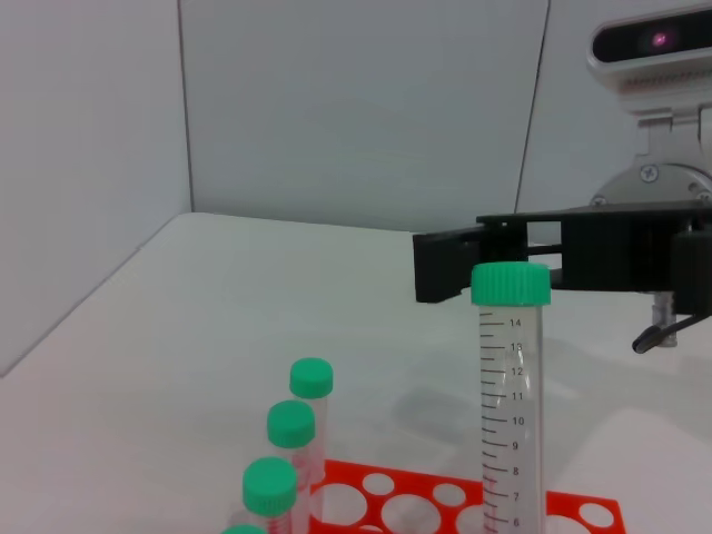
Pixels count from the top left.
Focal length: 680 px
the spot at pixel column 139, row 150 / the spot at pixel column 501, row 38 distance (mm):
380
depth to the spot at pixel column 463, row 327 (mm):
596
nearer the camera, the spot at pixel column 649, row 364 or the spot at pixel column 245, row 99:
spot at pixel column 649, row 364
the spot at pixel column 139, row 150 vs the spot at pixel column 409, row 200 nearer:
spot at pixel column 139, row 150
